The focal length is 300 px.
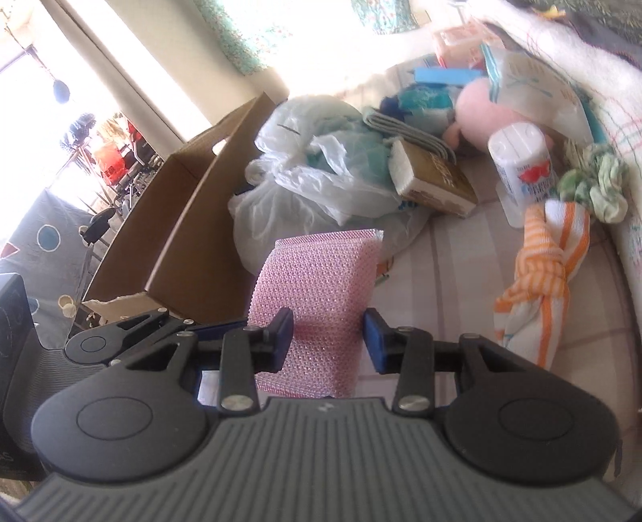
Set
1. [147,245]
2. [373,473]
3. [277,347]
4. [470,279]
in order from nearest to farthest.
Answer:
[373,473] < [277,347] < [470,279] < [147,245]

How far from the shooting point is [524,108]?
193 millimetres

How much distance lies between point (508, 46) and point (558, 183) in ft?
0.952

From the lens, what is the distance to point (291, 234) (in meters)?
0.269

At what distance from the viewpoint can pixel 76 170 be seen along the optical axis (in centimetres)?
216.1

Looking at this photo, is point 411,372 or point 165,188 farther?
point 165,188

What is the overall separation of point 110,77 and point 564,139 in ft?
7.172

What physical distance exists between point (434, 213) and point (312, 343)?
0.185 m

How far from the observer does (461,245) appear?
0.232m

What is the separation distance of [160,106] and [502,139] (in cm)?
209.9

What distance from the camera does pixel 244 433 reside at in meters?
0.049

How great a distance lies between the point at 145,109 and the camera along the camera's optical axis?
1.583 metres

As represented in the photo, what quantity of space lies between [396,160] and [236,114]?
0.387 m

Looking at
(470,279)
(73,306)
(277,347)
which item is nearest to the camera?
(277,347)

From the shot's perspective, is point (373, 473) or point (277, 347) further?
point (277, 347)

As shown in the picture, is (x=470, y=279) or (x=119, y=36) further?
(x=119, y=36)

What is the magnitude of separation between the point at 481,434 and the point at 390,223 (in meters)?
0.212

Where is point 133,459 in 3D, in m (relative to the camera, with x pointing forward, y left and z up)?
(0.036, 0.035, -0.038)

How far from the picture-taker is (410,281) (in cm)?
23.6

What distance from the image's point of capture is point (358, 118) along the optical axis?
0.288m

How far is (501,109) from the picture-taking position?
0.700 ft

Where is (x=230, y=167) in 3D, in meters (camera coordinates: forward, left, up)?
(0.351, 0.118, 0.103)

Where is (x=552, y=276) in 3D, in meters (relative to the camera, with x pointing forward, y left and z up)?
(0.140, -0.135, -0.016)
